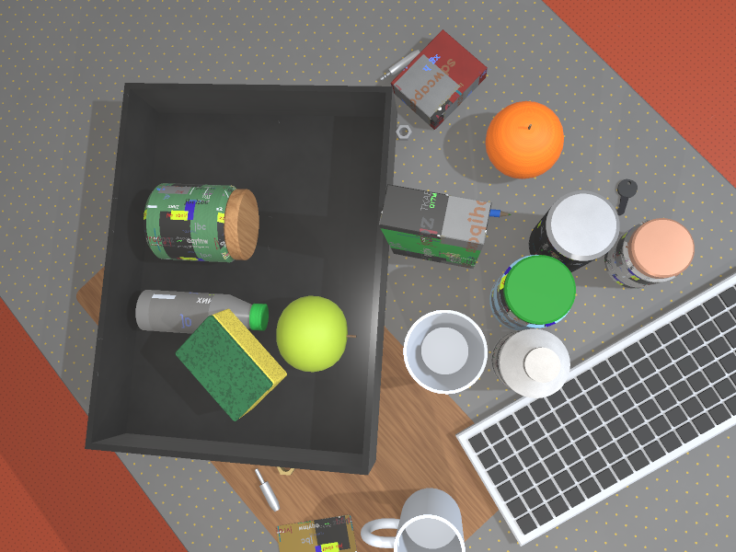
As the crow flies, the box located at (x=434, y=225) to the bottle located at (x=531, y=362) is 14.5 centimeters.
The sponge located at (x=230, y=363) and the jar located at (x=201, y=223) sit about 15.0 centimeters from each other.
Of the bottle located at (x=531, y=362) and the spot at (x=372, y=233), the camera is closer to the bottle located at (x=531, y=362).
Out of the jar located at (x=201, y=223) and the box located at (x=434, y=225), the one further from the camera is the jar.
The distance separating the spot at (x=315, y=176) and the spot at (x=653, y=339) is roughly 41.4 centimeters.
